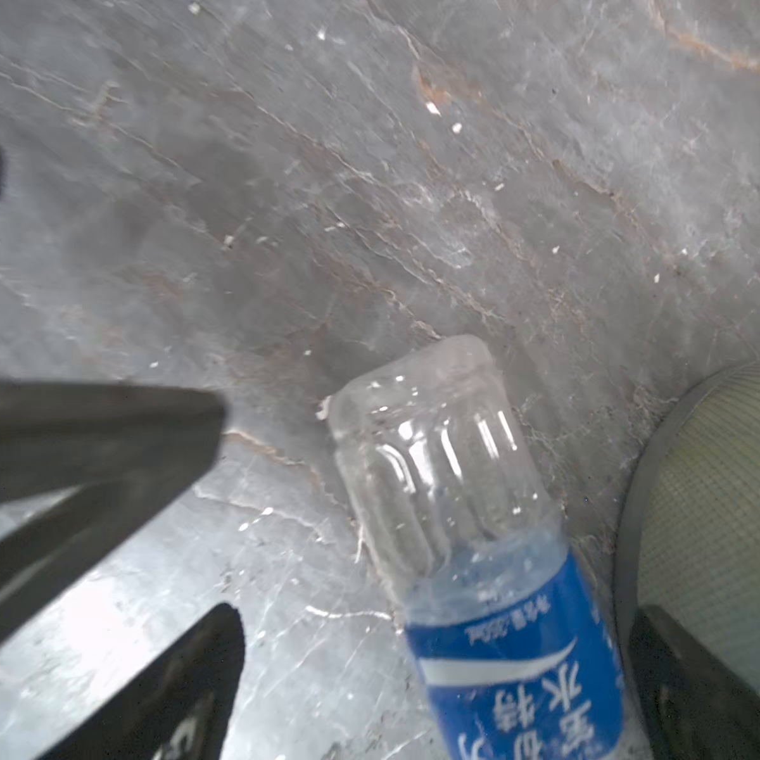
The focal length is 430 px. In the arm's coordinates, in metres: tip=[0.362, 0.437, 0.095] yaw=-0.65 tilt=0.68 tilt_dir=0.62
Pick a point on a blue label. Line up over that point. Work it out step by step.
Blue label: pixel (519, 671)
Spot straight below the gripper: (406, 580)
Gap right in the picture: about 0.029 m
Gap up in the picture: about -0.022 m
Picture right, in the arm's axes = (cos(yaw), sin(yaw)) = (cos(-0.65), sin(-0.65)) = (0.796, -0.605)
Picture up, in the arm's axes = (-sin(yaw), cos(yaw)) = (0.605, 0.796)
Move = gap right * picture right + gap up * picture up = 0.029 * (0.796, -0.605) + (-0.022) * (0.605, 0.796) = (0.010, -0.035) m
Goal = tip + move = (0.362, 0.437) + (0.010, -0.035) = (0.372, 0.402) m
Length of the move = sqrt(0.010^2 + (-0.035)^2) = 0.036 m
Lined up to begin with (within 0.02 m)? 0.036 >= 0.02, so no
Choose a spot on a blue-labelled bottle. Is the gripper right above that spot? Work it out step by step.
Blue-labelled bottle: pixel (477, 608)
Spot straight below the gripper: (406, 580)
Gap right in the picture: about 0.019 m
Gap up in the picture: about -0.007 m
Picture right, in the arm's axes = (cos(yaw), sin(yaw)) = (cos(-0.65), sin(-0.65)) = (0.796, -0.605)
Picture up, in the arm's axes = (-sin(yaw), cos(yaw)) = (0.605, 0.796)
Move = gap right * picture right + gap up * picture up = 0.019 * (0.796, -0.605) + (-0.007) * (0.605, 0.796) = (0.011, -0.017) m
Goal = tip + move = (0.362, 0.437) + (0.011, -0.017) = (0.373, 0.420) m
Length of the move = sqrt(0.011^2 + (-0.017)^2) = 0.02025 m
Lined up (within 0.02 m)? 0.02025 >= 0.02, so no
